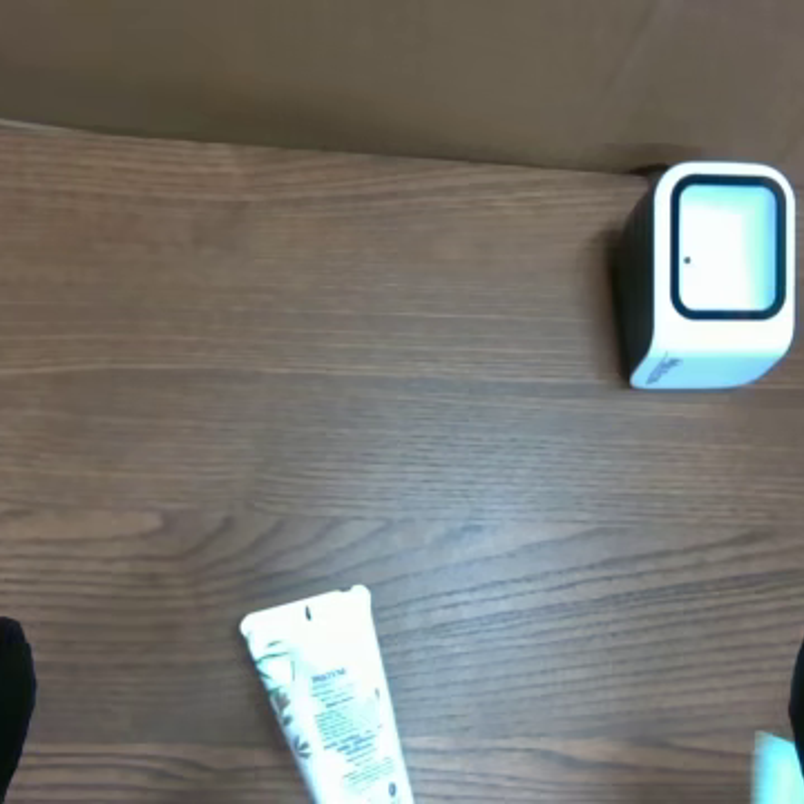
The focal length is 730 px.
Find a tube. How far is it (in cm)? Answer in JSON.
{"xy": [311, 637], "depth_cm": 38.2}
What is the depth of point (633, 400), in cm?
47.3
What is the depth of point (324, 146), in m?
0.501
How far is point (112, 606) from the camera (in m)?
0.402
